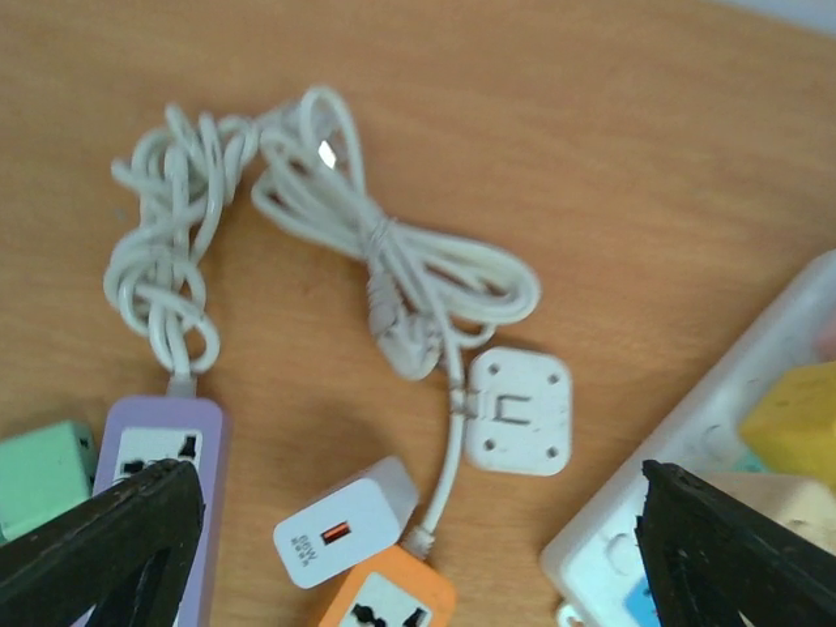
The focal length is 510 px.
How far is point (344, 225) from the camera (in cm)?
28.0
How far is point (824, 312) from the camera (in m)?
0.317
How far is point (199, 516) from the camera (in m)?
0.096
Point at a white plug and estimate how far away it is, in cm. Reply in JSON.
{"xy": [361, 516], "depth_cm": 20.2}
